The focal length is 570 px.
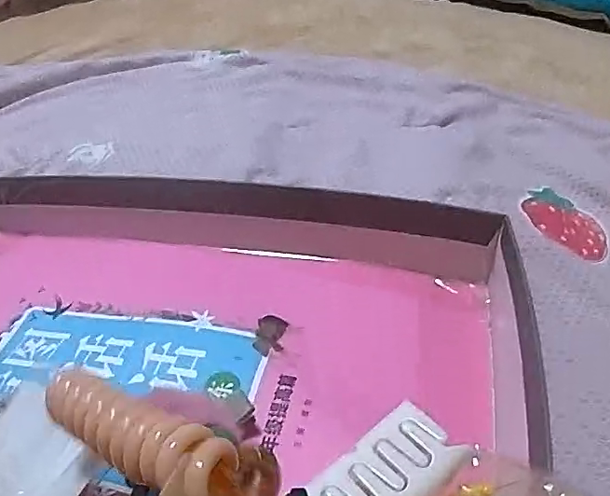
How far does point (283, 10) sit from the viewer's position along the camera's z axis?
82.5 centimetres

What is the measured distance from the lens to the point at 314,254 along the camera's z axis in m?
0.284

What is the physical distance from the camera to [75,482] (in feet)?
0.467

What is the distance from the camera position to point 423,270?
0.904ft

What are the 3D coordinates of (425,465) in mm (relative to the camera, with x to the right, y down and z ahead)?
(34, 57, 145)

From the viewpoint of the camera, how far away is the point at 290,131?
1.318 ft

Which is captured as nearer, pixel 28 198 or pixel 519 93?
pixel 28 198

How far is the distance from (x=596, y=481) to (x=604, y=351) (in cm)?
7.2

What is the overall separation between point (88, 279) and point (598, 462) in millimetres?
246

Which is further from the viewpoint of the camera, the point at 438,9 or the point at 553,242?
the point at 438,9

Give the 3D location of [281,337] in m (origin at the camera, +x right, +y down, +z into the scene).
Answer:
(-0.010, 0.037, 0.239)

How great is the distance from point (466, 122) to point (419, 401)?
28.6 centimetres

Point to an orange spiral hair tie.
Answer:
(149,438)

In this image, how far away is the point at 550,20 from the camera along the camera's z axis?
90.5cm

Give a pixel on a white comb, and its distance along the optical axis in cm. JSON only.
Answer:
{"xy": [386, 480], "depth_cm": 14.2}

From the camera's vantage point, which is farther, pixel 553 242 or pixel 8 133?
pixel 8 133

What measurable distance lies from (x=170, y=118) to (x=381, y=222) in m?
0.219

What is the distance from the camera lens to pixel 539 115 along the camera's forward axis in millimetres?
464

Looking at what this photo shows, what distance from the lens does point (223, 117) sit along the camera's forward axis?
42.3cm
